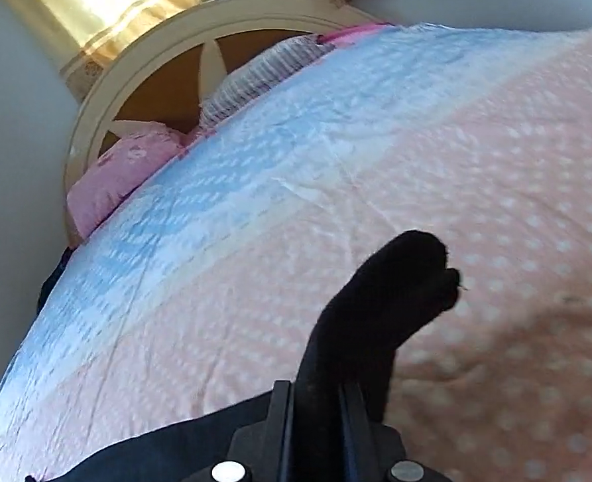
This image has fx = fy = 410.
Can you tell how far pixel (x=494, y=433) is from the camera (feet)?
0.5
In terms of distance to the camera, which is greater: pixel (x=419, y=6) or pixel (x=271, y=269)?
pixel (x=419, y=6)
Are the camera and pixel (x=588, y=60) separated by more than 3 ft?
No.
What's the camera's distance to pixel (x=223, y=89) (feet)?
5.3
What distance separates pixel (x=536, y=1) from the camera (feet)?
4.1
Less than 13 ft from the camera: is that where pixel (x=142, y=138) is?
Yes.
